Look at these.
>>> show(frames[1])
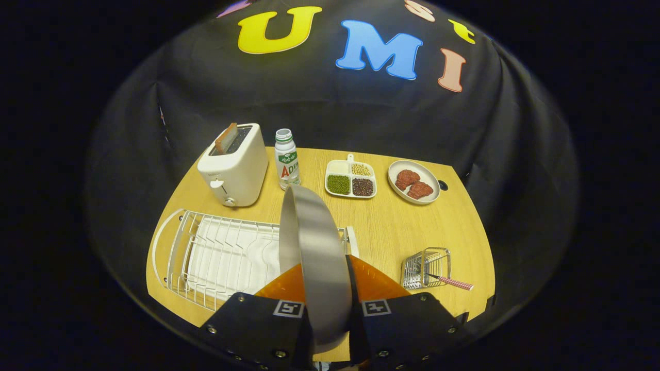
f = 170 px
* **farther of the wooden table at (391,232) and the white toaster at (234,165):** the wooden table
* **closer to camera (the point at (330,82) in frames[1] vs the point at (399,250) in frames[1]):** the point at (399,250) in frames[1]
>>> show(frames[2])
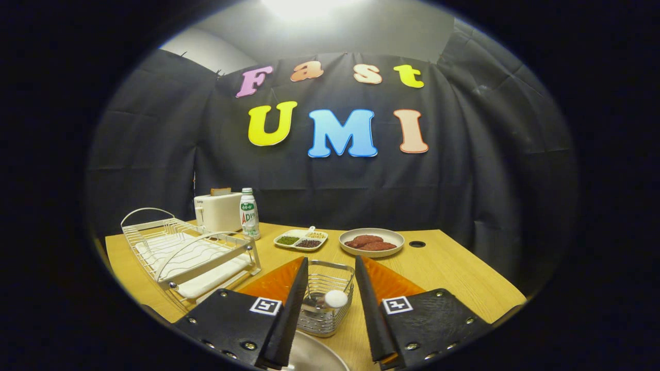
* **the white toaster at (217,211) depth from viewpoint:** 46.4 centimetres
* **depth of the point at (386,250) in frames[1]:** 38.5 centimetres
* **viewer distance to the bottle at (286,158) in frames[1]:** 37.5 centimetres
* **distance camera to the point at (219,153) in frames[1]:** 32.8 centimetres
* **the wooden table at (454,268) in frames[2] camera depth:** 28.4 centimetres
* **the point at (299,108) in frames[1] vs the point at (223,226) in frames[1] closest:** the point at (223,226) in frames[1]
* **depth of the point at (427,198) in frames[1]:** 50.3 centimetres
